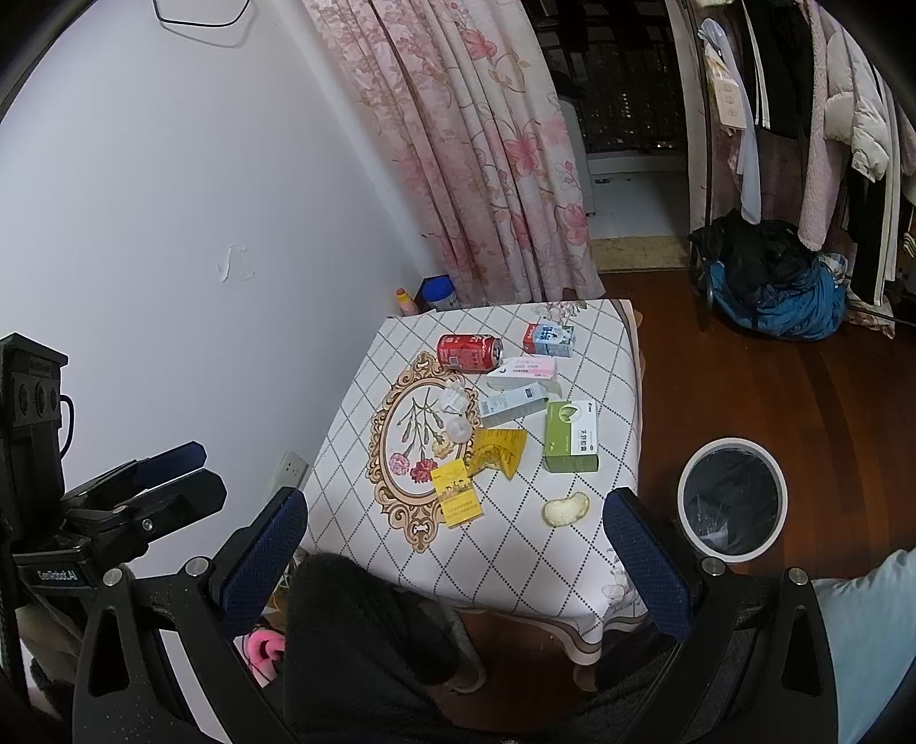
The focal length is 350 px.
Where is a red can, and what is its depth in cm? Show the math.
Location: (469, 352)
Edges: (436, 353), (501, 354)
Size in the image = √((501 − 436)² + (354 − 353)²) = 65 px
Physical size ≈ 11.4 cm
Distance from the camera = focal length × physical size ÷ size in the image = 350 × 11.4 ÷ 65 = 61.4 cm
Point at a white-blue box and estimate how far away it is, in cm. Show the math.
Location: (512, 406)
Edges: (479, 414), (548, 394)
Size in the image = √((548 − 479)² + (414 − 394)²) = 72 px
Physical size ≈ 10.7 cm
Distance from the camera = focal length × physical size ÷ size in the image = 350 × 10.7 ÷ 72 = 52.0 cm
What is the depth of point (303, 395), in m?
0.936
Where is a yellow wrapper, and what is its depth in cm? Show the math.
Location: (497, 450)
Edges: (471, 449), (522, 455)
Size in the image = √((522 − 471)² + (455 − 449)²) = 51 px
Physical size ≈ 7.1 cm
Distance from the camera = focal length × physical size ÷ size in the image = 350 × 7.1 ÷ 51 = 48.7 cm
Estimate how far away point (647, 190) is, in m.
1.690
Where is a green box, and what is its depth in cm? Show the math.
Location: (569, 436)
Edges: (570, 401), (571, 472)
Size in the image = √((571 − 570)² + (472 − 401)²) = 71 px
Physical size ≈ 9.5 cm
Distance from the camera = focal length × physical size ÷ size in the image = 350 × 9.5 ÷ 71 = 46.8 cm
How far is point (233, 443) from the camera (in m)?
0.714
